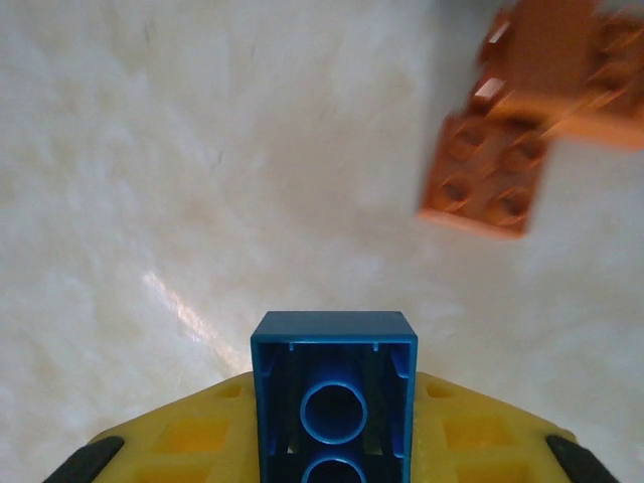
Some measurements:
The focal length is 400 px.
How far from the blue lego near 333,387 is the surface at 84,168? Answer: about 141 mm
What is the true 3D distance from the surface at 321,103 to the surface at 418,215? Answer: about 54 mm
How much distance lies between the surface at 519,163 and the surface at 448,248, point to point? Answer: about 37 mm
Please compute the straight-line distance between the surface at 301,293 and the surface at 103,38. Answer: about 129 mm
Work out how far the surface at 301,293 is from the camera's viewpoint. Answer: about 143 mm
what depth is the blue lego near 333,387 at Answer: about 72 mm
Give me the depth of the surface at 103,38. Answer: about 157 mm
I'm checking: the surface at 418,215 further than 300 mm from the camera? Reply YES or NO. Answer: NO
